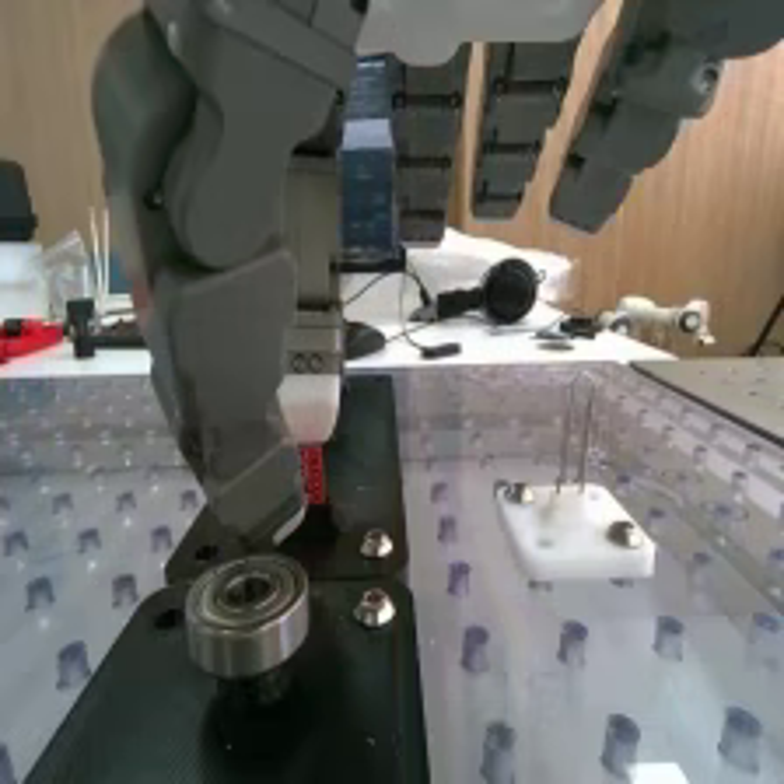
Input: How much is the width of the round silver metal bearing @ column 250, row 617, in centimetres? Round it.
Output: ~2 cm.
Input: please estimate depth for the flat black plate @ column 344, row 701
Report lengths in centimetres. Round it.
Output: ~9 cm.
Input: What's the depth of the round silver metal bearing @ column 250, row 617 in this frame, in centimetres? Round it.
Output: ~9 cm.
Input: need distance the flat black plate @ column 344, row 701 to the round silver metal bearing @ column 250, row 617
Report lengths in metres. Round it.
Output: ~0.02 m.
